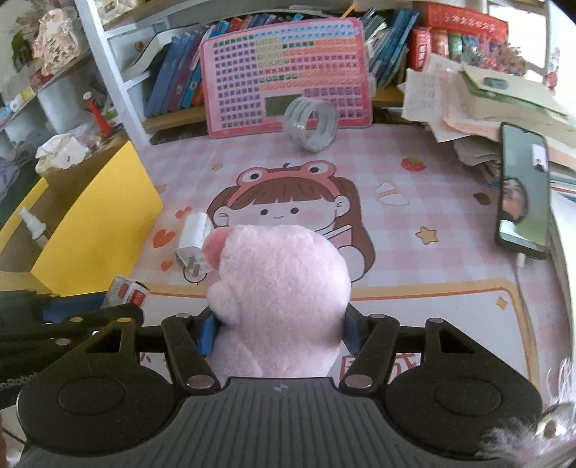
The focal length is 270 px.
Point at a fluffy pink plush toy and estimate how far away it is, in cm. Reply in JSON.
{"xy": [280, 296], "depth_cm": 10.7}
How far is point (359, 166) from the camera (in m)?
0.36
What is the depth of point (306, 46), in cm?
39.2
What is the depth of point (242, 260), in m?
0.11
